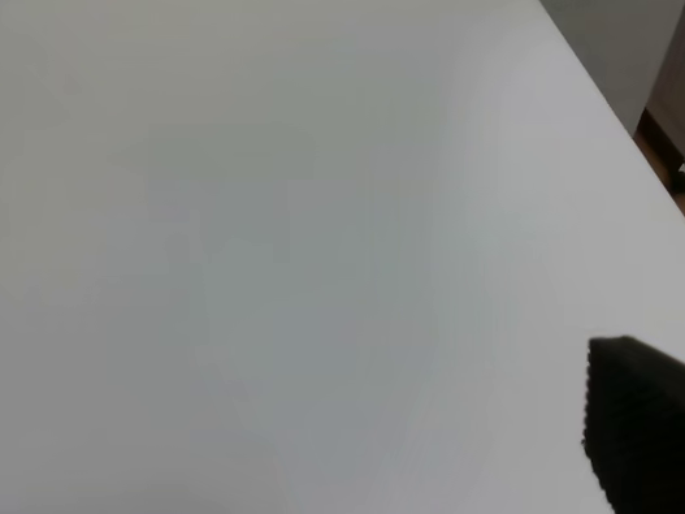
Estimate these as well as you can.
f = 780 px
Which sits in front relative to the camera, the point at (7, 509) or the point at (489, 83)? The point at (7, 509).
Report the depth value at the point at (382, 14). 50.3 cm.
Say whether the point at (130, 383) is located less than 20 cm from the camera that shot this. Yes or no? No.
Can you tell how far the point at (387, 427) is from the camera? 32.9 cm.
How much distance separates the camera from the point at (299, 367)? 34.8 cm.
